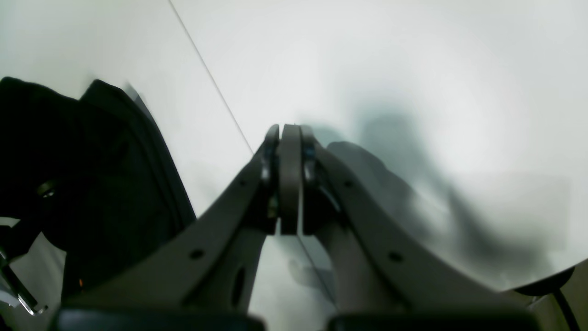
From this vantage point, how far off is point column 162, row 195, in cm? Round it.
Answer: It's about 21 cm away.
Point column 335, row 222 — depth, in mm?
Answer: Somewhere near 79 mm.
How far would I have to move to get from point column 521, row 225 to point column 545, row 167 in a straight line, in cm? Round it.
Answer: Best guess: 3 cm.
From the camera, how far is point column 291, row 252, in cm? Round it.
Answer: The depth is 17 cm.
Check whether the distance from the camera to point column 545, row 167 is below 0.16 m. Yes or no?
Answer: Yes
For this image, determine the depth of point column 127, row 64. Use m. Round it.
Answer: 0.20 m or so.
